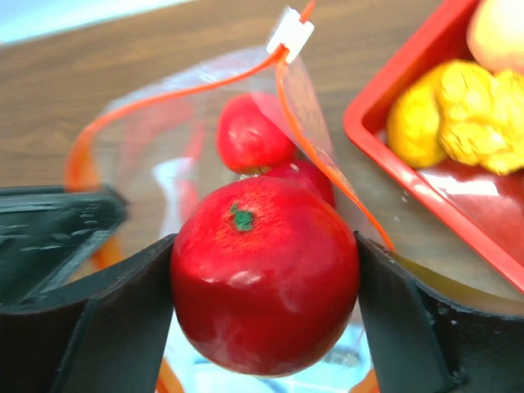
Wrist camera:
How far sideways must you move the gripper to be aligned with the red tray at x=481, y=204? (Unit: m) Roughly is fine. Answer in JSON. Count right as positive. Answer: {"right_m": 0.19}
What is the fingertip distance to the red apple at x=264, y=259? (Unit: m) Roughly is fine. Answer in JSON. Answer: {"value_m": 0.05}
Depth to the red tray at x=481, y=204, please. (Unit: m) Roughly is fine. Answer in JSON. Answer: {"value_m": 0.28}
